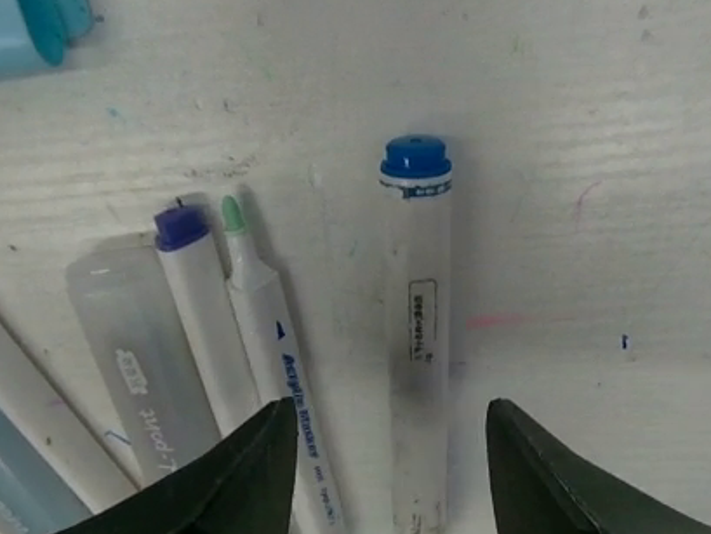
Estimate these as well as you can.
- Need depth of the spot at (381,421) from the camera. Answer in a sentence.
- Its depth is about 180 mm.
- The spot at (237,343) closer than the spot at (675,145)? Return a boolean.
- False
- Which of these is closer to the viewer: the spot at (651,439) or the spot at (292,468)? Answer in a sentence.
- The spot at (292,468) is closer to the camera.
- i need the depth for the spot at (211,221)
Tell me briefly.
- Roughly 166 mm from the viewpoint.
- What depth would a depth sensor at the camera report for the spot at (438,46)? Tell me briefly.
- Maybe 143 mm.
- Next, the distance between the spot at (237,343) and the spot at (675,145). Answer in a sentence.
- I get 114 mm.
